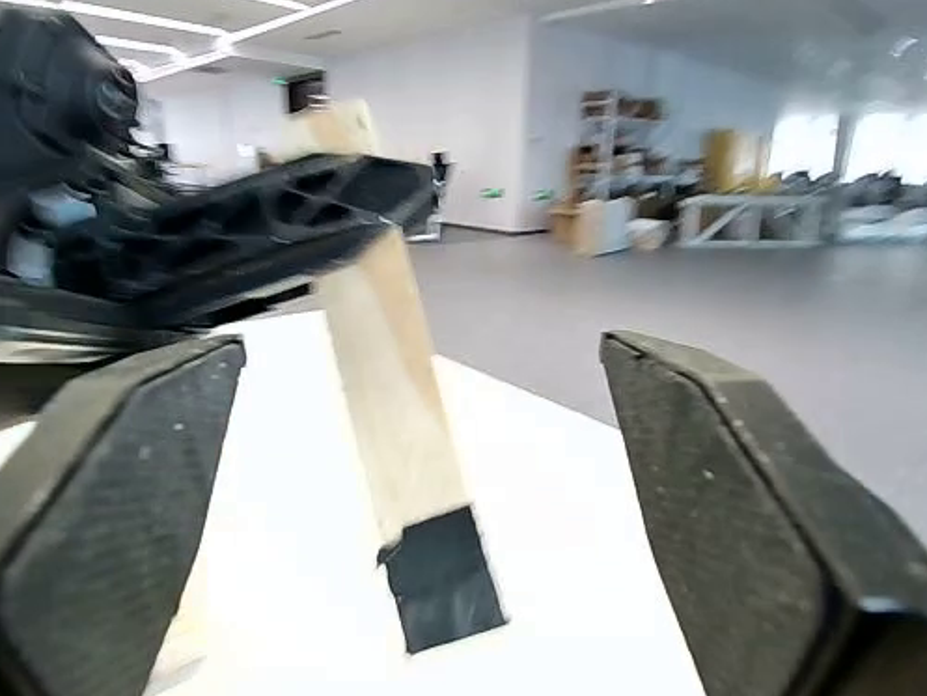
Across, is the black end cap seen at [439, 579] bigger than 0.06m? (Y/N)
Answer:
N.
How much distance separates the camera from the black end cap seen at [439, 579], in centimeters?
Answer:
14.6cm.
